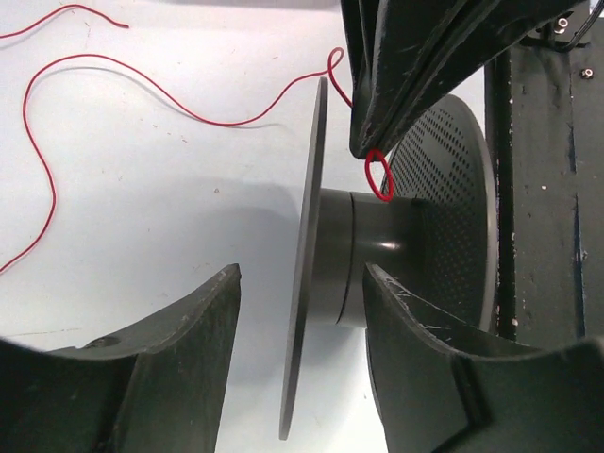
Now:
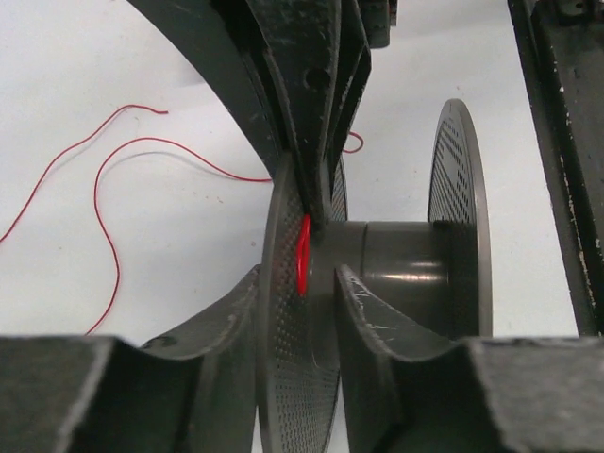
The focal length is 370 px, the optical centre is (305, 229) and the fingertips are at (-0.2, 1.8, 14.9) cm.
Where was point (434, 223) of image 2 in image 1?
[411, 200]
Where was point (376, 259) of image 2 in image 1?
[365, 231]
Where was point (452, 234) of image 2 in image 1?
[432, 214]
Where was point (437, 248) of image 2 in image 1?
[414, 225]
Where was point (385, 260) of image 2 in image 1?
[372, 234]
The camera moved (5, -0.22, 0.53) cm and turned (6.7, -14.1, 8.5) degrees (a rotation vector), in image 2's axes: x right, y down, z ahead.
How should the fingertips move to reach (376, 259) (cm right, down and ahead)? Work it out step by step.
Same point in image 1: (365, 231)
Lens distortion: small
With the camera's turn undone = (365, 231) rotated by (-6.7, 14.1, -8.5) degrees = (468, 260)
Disparity in x = 468 - 376 = 92 px
Pixels from centre = 468 - 305 = 163 px
Depth = (focal length * move right - pixels from centre * move ahead) / disparity = (370 * 5 - 163 * 0.53) / 92 = (1850 - 86.39) / 92 = 1763.61 / 92 = 19.2 cm
Right of the camera = (x - centre x) * depth / focal length = (376 - 305) * 19.2 / 370 = 3.7 cm
Down from the camera = (y - centre y) * depth / focal length = (259 - 229) * 19.2 / 370 = 1.6 cm
Offset = (right, down, depth) - fingertips = (3.7, 1.6, 19.2) - (-0.2, 1.8, 14.9) = (3.9, -0.2, 4.3) cm
Between the fingers? no
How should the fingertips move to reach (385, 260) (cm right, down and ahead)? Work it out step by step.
Same point in image 1: (372, 234)
Lens distortion: small
With the camera's turn undone = (372, 234) rotated by (-6.7, 14.1, -8.5) degrees = (477, 262)
Disparity in x = 477 - 385 = 92 px
Pixels from centre = 477 - 305 = 172 px
Depth = (focal length * move right - pixels from centre * move ahead) / disparity = (370 * 5 - 172 * 0.53) / 92 = (1850 - 91.16) / 92 = 1758.84 / 92 = 19.1 cm
Right of the camera = (x - centre x) * depth / focal length = (385 - 305) * 19.1 / 370 = 4.1 cm
Down from the camera = (y - centre y) * depth / focal length = (260 - 229) * 19.1 / 370 = 1.6 cm
Offset = (right, down, depth) - fingertips = (4.1, 1.6, 19.1) - (-0.2, 1.8, 14.9) = (4.3, -0.2, 4.2) cm
Between the fingers? no
